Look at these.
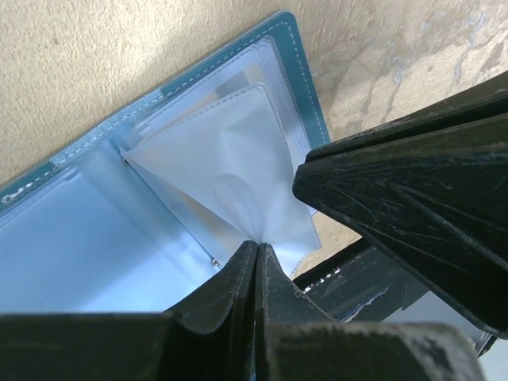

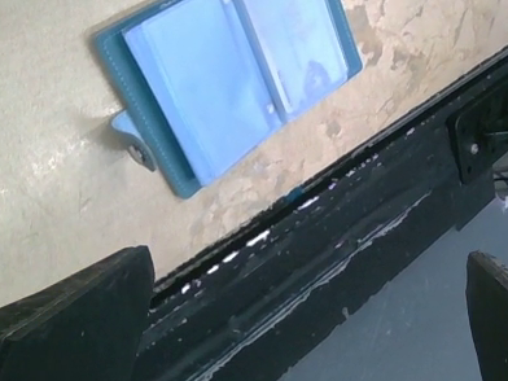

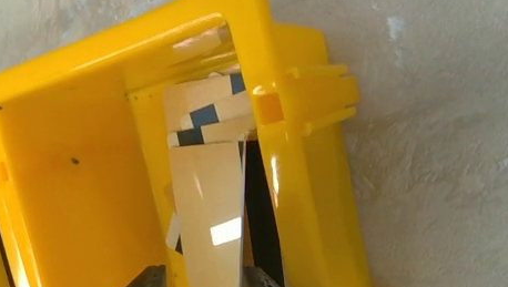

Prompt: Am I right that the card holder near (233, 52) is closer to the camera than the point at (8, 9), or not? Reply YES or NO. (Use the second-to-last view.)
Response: NO

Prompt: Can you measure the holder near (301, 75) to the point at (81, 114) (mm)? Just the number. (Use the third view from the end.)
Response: 88

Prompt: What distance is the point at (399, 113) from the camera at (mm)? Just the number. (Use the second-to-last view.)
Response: 431

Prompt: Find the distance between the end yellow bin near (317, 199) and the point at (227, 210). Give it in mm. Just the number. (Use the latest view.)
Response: 74

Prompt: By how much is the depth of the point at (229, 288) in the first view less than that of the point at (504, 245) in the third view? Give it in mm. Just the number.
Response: 84

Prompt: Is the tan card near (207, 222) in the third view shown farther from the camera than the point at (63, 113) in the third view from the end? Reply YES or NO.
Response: YES

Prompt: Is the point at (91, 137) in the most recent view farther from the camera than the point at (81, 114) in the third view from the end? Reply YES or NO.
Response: YES

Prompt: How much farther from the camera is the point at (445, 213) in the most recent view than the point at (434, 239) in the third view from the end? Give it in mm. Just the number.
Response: 82

